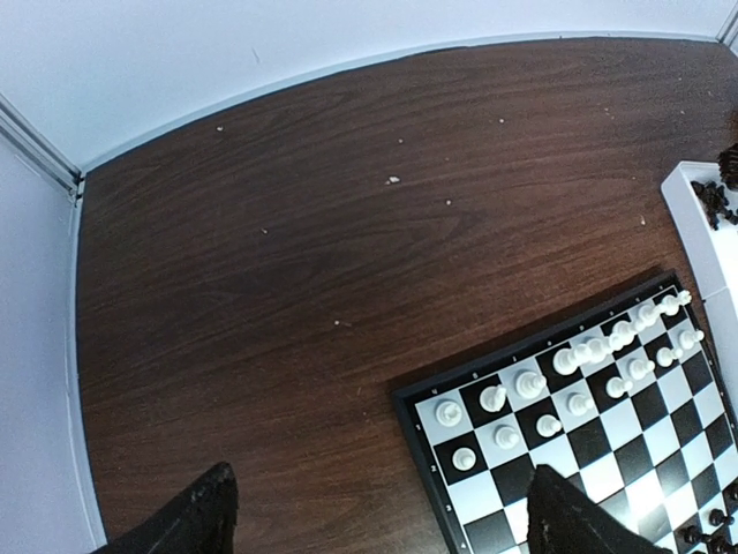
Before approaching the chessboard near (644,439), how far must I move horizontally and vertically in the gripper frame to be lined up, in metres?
right by 0.205 m, then down by 0.120 m
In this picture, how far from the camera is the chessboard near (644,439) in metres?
0.241 m
